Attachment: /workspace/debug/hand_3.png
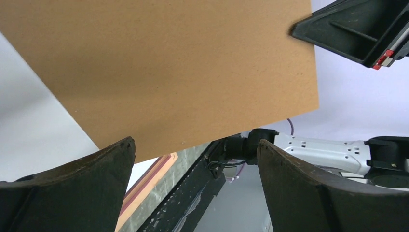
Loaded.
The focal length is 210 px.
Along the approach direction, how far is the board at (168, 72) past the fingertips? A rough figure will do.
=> 0.11 m.
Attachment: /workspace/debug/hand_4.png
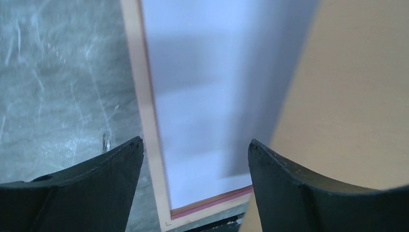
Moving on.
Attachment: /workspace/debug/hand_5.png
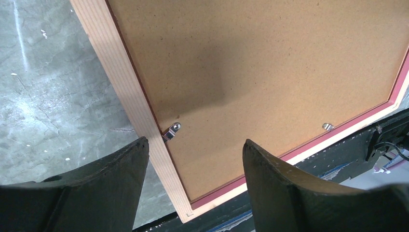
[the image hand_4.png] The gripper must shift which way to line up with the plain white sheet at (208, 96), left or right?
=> Right.
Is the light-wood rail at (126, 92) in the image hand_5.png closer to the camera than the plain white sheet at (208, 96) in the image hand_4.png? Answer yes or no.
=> Yes.
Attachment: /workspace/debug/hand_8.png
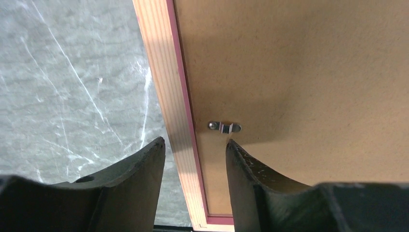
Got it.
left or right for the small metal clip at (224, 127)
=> Right.
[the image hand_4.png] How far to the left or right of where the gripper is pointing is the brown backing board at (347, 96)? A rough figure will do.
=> 0.11 m right.
